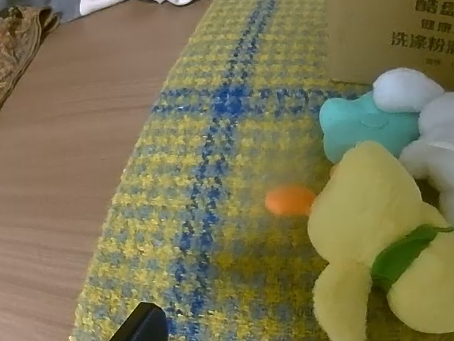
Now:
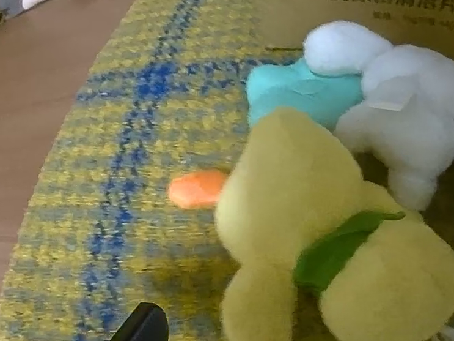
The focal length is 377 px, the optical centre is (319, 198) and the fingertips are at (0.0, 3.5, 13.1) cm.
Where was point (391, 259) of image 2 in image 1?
[445, 261]
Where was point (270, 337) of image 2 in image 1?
[351, 319]
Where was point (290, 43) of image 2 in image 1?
[353, 78]
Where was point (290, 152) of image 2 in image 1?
[376, 178]
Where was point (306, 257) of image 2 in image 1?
[382, 258]
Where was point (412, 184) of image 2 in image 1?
out of view
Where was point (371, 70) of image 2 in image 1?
[427, 111]
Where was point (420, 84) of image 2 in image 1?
out of view
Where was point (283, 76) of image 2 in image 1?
[351, 109]
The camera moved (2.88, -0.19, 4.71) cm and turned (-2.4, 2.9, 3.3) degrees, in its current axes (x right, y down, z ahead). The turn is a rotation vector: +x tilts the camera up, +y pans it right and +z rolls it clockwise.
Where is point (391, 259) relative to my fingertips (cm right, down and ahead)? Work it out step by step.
In image 1: (445, 261)
Lens distortion: too large to triangulate
Estimated depth ≈ 13.6 cm
Right of the camera = (x - centre x) * depth / focal length = (391 - 319) * 13.6 / 377 = 2.6 cm
Down from the camera = (y - centre y) * depth / focal length = (259 - 198) * 13.6 / 377 = 2.2 cm
Offset = (right, down, depth) - fingertips = (2.6, 2.2, 13.6) - (0.0, 3.5, 13.1) = (2.6, -1.3, 0.5) cm
Is that point where the fingertips would close? maybe
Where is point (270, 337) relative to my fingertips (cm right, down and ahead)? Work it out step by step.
In image 1: (351, 319)
Lens distortion: small
Corrected for the turn = (351, 319) rotated by (2.4, -2.9, -3.3) degrees = (338, 300)
Shift in x = 338 - 270 = 68 px
Pixels from centre = 338 - 319 = 19 px
Depth = (focal length * move right - pixels from centre * move ahead) / shift = (377 * 2.88 - 19 * 4.71) / 68 = (1085.76 - 89.49) / 68 = 996.27 / 68 = 14.7 cm
Right of the camera ≈ -2.0 cm
Down from the camera ≈ 5.7 cm
Offset = (right, down, depth) - fingertips = (-2.0, 5.7, 14.7) - (0.0, 3.5, 13.1) = (-2.0, 2.2, 1.6) cm
Is that point where the fingertips would close? no
